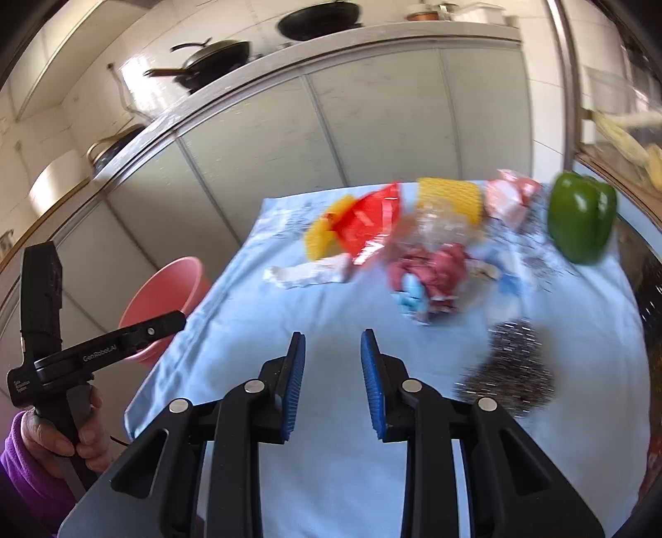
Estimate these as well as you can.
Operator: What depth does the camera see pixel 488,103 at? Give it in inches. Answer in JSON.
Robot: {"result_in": 22.4}
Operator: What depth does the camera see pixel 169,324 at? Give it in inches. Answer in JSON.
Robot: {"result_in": 7.0}
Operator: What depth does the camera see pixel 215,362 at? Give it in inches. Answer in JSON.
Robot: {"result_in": 9.3}
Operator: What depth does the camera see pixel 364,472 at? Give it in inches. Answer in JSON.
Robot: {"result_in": 5.2}
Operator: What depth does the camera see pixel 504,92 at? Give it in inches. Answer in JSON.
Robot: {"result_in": 21.1}
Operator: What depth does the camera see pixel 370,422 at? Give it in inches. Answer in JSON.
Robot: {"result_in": 6.2}
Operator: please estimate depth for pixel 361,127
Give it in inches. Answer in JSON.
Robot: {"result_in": 24.6}
